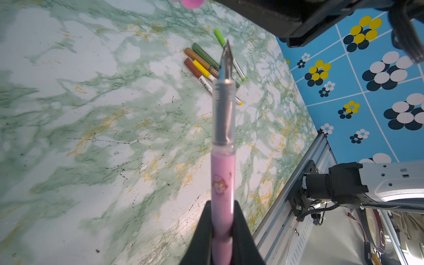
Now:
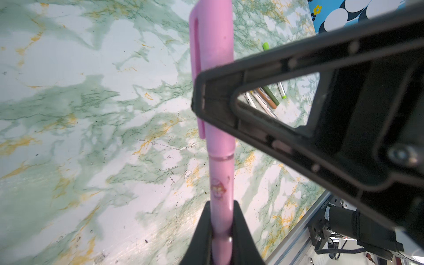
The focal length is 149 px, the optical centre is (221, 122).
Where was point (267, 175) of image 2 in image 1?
[238, 156]
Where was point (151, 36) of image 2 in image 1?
[76, 25]
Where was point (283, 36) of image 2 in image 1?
[235, 23]
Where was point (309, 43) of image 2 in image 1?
moved
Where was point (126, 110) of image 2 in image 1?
[51, 107]
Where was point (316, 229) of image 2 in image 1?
[296, 199]
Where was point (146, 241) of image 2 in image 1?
[97, 251]
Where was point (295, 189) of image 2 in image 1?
[269, 165]
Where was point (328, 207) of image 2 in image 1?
[304, 176]
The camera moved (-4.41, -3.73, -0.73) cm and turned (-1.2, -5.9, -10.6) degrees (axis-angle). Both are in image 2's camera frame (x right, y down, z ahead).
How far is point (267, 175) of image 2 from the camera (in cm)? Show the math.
Same point in image 1: (238, 156)
Lens distortion: small
Without the rotation = (238, 156) rotated by (1.2, 5.9, 10.6) degrees = (247, 157)
Shift in x = 247 - 267 = -20 px
Pixels from centre = 247 - 221 = 26 px
Depth = (focal length * move right - pixels from centre * move ahead) / shift = (149 * (-4.41) - 26 * (-0.73)) / (-20) = (-657.09 - (-18.98)) / (-20) = -638.11 / (-20) = 31.9 cm
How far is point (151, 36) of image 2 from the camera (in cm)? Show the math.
Same point in image 1: (76, 25)
Lens distortion: small, but non-square pixels can throw off triangulation
Depth ≈ 22.4 cm
